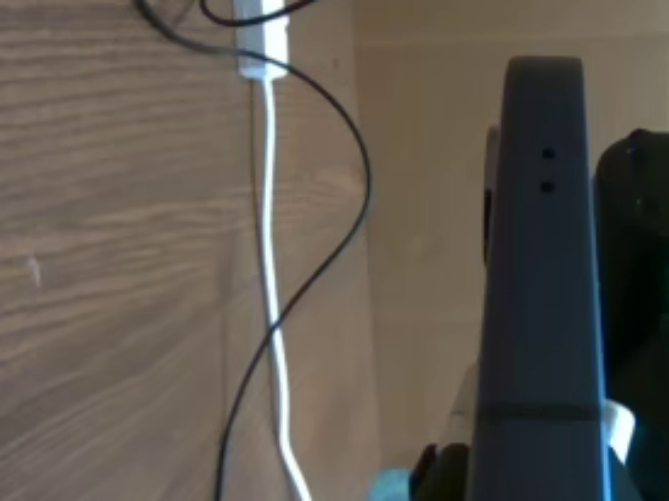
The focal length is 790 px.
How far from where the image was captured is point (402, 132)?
1088 millimetres

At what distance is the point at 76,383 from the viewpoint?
41.0 centimetres

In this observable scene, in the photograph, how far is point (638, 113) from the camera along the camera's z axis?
100.1 centimetres

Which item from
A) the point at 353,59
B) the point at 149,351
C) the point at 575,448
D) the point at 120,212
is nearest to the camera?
the point at 575,448

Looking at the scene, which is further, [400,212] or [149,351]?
[400,212]

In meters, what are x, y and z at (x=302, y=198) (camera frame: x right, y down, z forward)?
(-0.027, -0.051, 0.790)

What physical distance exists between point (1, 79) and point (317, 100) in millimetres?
514

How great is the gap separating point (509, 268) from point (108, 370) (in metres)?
0.380

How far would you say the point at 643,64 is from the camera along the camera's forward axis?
0.990 meters

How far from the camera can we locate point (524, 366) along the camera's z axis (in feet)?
0.258

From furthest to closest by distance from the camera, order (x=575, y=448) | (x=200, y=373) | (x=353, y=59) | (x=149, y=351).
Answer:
(x=353, y=59) → (x=200, y=373) → (x=149, y=351) → (x=575, y=448)

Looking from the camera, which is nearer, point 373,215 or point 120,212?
point 120,212

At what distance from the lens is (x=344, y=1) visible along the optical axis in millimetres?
1016

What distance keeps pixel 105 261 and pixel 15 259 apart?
2.83 inches

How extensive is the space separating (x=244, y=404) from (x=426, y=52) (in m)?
0.612

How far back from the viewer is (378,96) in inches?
42.87

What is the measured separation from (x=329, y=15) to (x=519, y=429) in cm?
91.5

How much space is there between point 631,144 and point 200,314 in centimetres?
35.0

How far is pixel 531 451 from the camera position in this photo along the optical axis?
0.234 ft

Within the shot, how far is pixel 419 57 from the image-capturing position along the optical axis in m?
1.067

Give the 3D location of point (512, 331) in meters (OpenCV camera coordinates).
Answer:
(0.019, 0.009, 0.082)

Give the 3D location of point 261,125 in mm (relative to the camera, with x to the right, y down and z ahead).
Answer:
(-57, -105, 681)

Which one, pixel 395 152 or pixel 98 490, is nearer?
pixel 98 490
